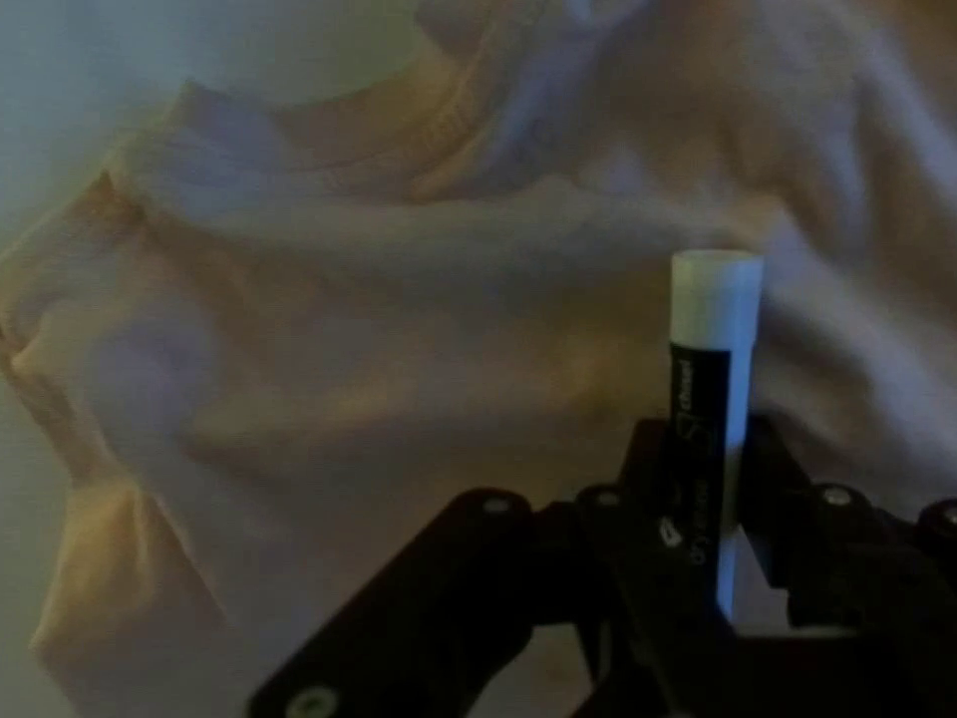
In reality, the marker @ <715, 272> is 1.6 centimeters wide.
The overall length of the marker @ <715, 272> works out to 7.0 centimeters.
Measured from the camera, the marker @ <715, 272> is 14.7 centimeters away.
